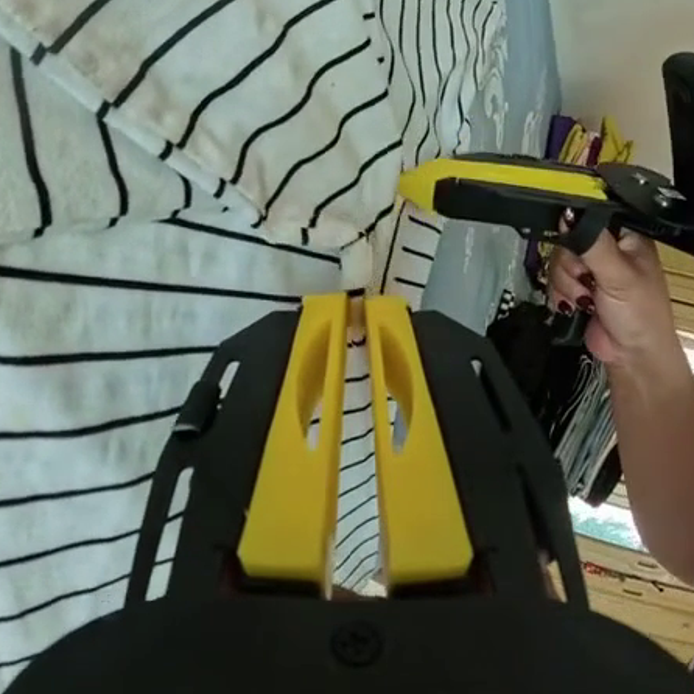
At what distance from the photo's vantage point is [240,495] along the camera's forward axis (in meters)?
0.074

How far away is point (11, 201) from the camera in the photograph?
0.256 ft

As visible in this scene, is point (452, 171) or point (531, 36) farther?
point (531, 36)

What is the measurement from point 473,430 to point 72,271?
10.4cm

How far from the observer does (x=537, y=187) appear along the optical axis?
0.199m

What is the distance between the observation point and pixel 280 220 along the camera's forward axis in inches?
6.25

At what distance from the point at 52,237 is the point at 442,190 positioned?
0.577 feet

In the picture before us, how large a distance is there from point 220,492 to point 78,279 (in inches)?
2.76

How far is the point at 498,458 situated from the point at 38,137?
0.120 m

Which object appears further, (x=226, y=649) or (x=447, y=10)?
(x=447, y=10)

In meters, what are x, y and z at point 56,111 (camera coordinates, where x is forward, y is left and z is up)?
(0.080, 0.068, 0.053)

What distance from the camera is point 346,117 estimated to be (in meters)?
0.170

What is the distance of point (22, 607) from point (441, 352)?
0.146m

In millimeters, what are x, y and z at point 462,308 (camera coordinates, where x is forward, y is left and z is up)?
(460, -124, 40)

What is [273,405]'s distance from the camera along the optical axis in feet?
0.294

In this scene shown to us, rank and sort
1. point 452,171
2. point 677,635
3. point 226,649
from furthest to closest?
point 677,635 > point 452,171 > point 226,649

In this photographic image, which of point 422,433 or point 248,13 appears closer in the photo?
point 422,433

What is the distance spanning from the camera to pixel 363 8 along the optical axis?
154 millimetres

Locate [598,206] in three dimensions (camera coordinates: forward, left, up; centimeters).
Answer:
(19.1, -12.7, 6.9)

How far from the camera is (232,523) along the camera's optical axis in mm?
69

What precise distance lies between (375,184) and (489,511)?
0.172 m

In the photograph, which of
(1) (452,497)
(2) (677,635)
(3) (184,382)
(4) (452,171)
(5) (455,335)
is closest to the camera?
(1) (452,497)

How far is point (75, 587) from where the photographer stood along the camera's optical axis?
0.391 ft
